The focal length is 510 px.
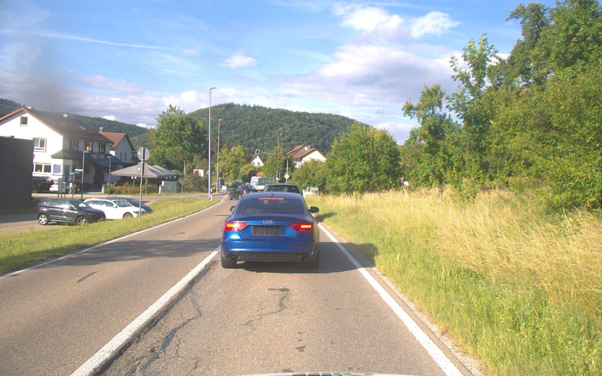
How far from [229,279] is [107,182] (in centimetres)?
7395

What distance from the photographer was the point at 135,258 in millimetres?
10305

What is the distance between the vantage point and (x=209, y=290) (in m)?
7.51

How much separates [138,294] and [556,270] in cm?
565

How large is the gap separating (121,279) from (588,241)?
267 inches

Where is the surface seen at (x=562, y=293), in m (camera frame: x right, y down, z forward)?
(3.30, 1.32, 6.51)

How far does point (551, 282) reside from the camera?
673cm

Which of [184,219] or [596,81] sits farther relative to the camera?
[184,219]

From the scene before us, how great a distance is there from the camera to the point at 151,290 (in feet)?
24.0

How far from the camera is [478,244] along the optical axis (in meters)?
9.25

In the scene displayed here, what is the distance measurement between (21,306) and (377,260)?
6.32m

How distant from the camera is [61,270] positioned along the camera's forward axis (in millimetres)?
8806

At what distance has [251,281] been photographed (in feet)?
27.2

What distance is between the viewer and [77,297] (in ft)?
22.2

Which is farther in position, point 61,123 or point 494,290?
point 61,123

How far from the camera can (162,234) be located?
15513 mm

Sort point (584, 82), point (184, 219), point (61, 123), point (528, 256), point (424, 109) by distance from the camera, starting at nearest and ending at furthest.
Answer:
point (528, 256) < point (584, 82) < point (184, 219) < point (424, 109) < point (61, 123)

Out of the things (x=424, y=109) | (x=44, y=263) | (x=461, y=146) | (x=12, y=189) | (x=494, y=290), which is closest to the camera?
(x=494, y=290)

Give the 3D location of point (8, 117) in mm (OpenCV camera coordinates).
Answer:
(-38823, -8389, 66054)

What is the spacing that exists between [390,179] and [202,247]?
45123mm

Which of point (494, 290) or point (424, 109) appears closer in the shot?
point (494, 290)

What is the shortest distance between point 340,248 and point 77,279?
6288mm

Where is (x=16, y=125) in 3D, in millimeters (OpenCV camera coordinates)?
(-37891, -7393, 66326)
